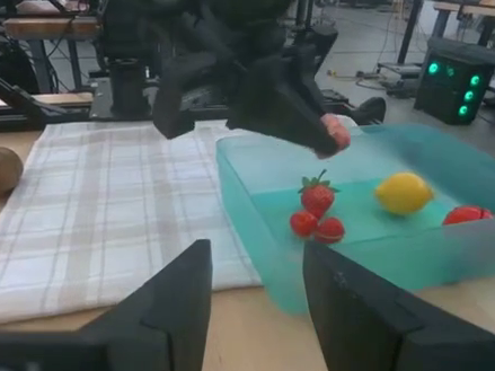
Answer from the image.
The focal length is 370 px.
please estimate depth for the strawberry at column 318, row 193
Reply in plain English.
Roughly 0.366 m.
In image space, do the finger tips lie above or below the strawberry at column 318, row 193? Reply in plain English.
The finger tips appear below the strawberry at column 318, row 193 in the picture.
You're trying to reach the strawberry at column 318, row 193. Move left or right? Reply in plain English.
Going by the photo, right.
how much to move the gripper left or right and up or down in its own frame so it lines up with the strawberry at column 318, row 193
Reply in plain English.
The sideways and vertical offset from the gripper's axis to the strawberry at column 318, row 193 is 0.085 m to the right and 0.066 m down.
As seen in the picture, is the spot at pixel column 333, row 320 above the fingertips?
No.
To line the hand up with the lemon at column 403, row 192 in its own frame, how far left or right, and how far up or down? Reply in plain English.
The in-plane displacement from the gripper axis to the lemon at column 403, row 192 amounts to 0.169 m to the right and 0.064 m down.
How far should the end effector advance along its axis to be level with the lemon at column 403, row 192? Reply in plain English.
About 0.247 m, forward only.
